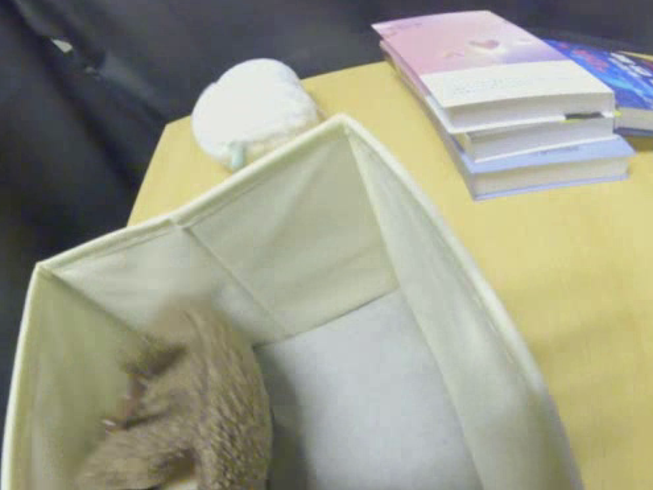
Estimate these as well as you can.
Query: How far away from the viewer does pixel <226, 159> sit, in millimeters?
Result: About 437 mm.
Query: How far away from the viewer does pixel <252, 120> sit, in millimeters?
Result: About 420 mm.
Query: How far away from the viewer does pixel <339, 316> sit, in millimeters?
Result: About 312 mm.
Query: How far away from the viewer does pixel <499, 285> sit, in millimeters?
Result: About 312 mm.
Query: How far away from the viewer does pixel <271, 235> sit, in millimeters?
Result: About 228 mm.
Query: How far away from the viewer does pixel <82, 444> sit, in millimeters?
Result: About 172 mm.
